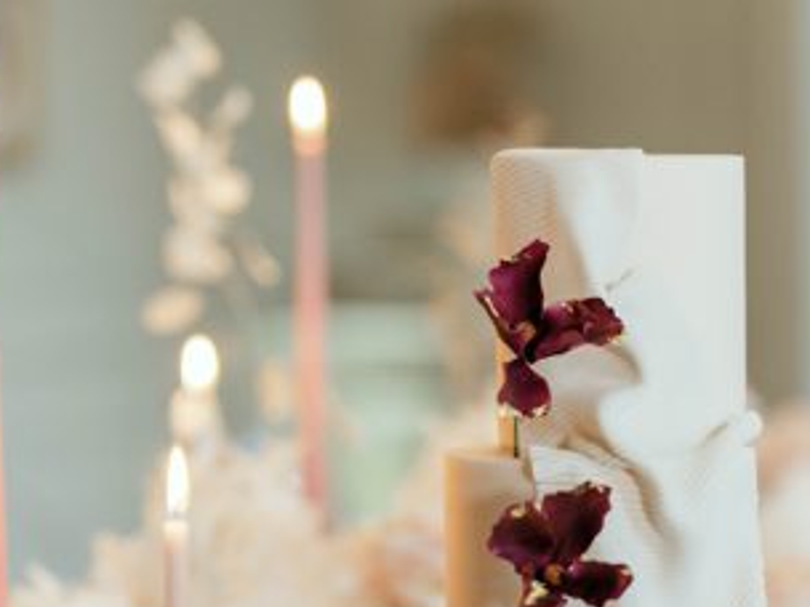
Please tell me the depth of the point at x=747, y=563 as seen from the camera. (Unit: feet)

5.3 ft.

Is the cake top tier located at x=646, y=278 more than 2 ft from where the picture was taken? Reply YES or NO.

YES.

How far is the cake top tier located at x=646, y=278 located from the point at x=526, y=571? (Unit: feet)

0.5 ft.

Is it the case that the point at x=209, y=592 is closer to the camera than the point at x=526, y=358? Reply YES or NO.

NO.

